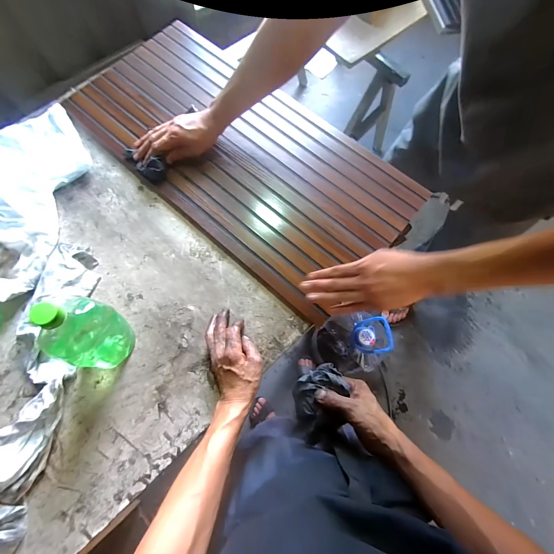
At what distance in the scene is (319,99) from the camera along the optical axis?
5.561 feet

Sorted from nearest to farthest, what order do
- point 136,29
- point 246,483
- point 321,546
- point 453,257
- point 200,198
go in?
point 321,546
point 453,257
point 246,483
point 200,198
point 136,29

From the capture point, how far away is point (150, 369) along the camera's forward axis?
19.44 inches

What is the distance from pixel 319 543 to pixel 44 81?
63.39 inches

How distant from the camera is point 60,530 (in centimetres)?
41.9

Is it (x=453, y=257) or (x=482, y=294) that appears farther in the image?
(x=482, y=294)

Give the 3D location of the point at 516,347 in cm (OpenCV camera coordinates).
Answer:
(107.8, 31.9, 130.7)

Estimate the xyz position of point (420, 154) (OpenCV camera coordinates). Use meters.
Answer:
(0.344, -0.294, 0.701)

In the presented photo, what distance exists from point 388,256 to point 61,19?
1.41m

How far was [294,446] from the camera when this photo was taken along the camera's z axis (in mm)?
487

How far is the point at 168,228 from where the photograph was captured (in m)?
0.57

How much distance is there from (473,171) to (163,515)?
0.77 metres

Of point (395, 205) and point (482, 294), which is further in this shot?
point (482, 294)

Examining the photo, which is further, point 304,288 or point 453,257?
point 304,288

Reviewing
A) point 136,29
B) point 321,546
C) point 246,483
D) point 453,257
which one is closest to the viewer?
point 321,546

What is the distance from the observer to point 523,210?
629 millimetres

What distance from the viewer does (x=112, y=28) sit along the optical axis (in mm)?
1110

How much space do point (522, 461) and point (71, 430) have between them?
1551 mm

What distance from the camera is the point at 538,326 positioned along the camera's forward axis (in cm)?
130.8

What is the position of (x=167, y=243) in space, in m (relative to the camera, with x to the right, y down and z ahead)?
(-0.217, -0.067, 0.562)

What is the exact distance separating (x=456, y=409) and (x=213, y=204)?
4.219ft

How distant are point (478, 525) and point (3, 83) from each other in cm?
173.6

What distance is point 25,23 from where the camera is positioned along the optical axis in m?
0.97
